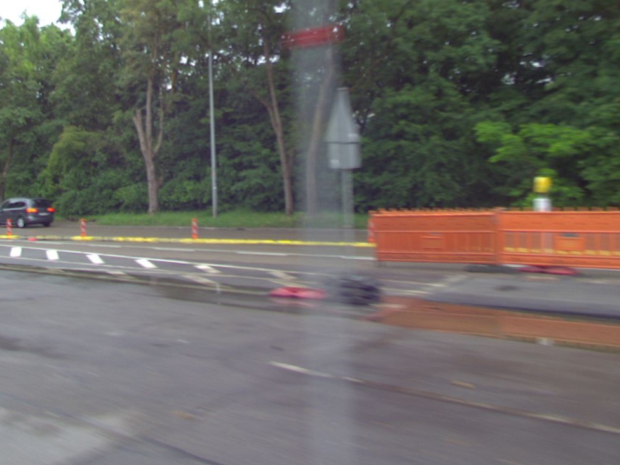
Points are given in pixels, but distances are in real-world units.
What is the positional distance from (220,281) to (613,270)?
6.46 metres

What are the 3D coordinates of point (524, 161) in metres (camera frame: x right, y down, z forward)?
(7.24, -2.45, 23.60)

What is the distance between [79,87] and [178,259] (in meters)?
27.4

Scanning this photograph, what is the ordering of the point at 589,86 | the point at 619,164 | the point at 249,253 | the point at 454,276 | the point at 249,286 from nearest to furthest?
the point at 249,286 → the point at 454,276 → the point at 249,253 → the point at 619,164 → the point at 589,86

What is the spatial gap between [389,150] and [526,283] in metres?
15.6

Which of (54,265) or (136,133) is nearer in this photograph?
(54,265)

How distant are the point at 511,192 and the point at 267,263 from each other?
13472 millimetres

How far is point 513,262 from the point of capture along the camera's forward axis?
468 inches

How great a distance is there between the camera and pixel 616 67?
2361cm

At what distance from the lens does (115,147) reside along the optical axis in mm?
39080

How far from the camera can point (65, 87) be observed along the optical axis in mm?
41781

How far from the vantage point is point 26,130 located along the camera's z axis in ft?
134

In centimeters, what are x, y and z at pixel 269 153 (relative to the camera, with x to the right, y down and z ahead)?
(-196, -362, 2991)

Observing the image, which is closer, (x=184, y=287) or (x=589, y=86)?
(x=184, y=287)

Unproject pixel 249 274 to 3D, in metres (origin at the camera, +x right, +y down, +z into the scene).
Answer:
(-1.18, 0.78, 12.31)

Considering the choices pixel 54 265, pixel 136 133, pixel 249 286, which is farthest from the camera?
pixel 136 133

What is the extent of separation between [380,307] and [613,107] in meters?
16.6

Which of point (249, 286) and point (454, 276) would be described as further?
point (454, 276)

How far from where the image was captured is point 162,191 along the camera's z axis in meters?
34.2

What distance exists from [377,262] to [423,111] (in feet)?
42.3

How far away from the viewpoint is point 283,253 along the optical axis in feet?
54.2

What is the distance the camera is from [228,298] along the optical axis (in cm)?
981

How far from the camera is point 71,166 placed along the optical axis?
3611 cm
